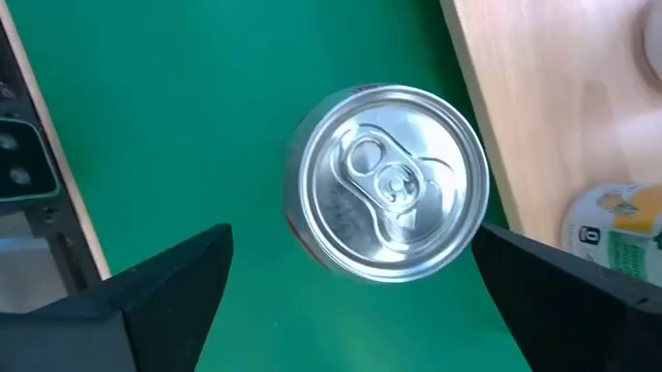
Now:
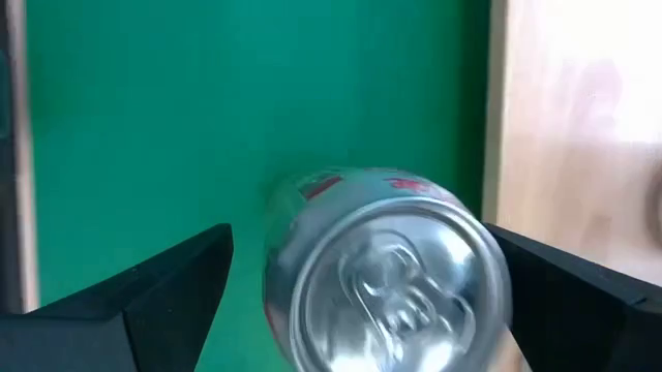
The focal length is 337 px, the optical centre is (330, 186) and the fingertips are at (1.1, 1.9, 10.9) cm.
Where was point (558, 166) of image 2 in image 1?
[528, 34]
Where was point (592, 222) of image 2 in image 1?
[585, 91]
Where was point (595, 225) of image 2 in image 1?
[590, 94]
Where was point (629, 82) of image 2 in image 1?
out of view
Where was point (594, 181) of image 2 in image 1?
[572, 46]
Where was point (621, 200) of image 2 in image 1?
[608, 58]
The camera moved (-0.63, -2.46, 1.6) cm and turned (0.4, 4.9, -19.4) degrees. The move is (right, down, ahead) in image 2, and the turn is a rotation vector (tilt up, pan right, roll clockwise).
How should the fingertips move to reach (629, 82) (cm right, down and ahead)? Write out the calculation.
Same point in image 1: out of view, so can't triangulate
Estimated depth ≈ 17.2 cm
Right of the camera ≈ 15.5 cm
Down from the camera ≈ -5.4 cm
From the fingertips = (right, down, depth) − fingertips = (15.5, -5.4, 17.2) − (1.1, 1.9, 10.9) = (14.4, -7.3, 6.3) cm
Between the fingers? no
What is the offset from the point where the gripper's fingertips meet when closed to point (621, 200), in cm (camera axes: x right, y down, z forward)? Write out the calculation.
Same point in image 1: (608, 58)
Lens distortion: small
With the camera's turn undone = (608, 58) rotated by (-0.4, -4.9, 19.4) degrees = (586, 157)
Disparity in y = 157 − 200 = -43 px
Pixels from centre = 157 − 186 = -29 px
Depth = (focal length × move down − pixels from centre × move ahead) ÷ disparity = (337 × (-2.46) − (-29) × 1.6) ÷ (-43) = (-829.02 − (-46.4)) ÷ (-43) = -782.62 ÷ (-43) = 18.2 cm
Right of the camera ≈ 15.9 cm
Down from the camera ≈ 0.8 cm
From the fingertips = (right, down, depth) − fingertips = (15.9, 0.8, 18.2) − (1.1, 1.9, 10.9) = (14.8, -1.1, 7.3) cm
Between the fingers? no
